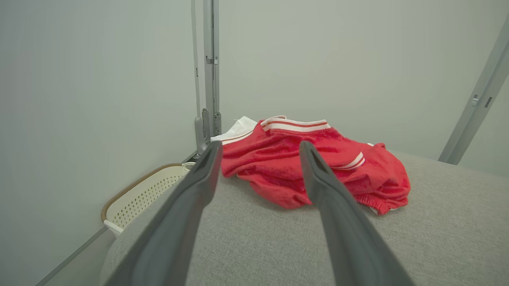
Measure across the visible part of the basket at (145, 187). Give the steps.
Physical size ≈ 30.3 cm
Edges: (105, 225), (173, 163)
Size in the image = √((173 - 105)² + (225 - 163)²) = 92 px
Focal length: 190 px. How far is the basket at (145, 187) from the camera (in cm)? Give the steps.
Distance from the camera = focal length × physical size / size in the image = 190 × 30.3 / 92 = 62.6 cm
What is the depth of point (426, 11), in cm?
56.9
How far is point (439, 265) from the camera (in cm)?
21.6
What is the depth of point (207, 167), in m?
0.085
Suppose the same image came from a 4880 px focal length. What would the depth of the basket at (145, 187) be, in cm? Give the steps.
Distance from the camera = focal length × physical size / size in the image = 4880 × 30.3 / 92 = 1607.2 cm
